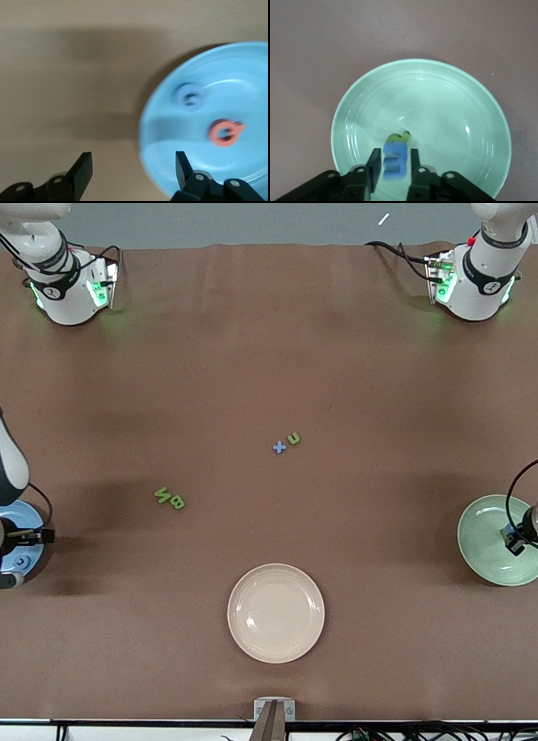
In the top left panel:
Along where the gripper points, the separation between its tips and the medium-blue plate located at 265,75 is 0.020 m.
Compared with the jaws, the medium-blue plate located at 265,75 is off to the right.
Aligning the fingers with the medium-blue plate located at 265,75, as seen in the wrist camera, takes a vertical move of 0.077 m up.
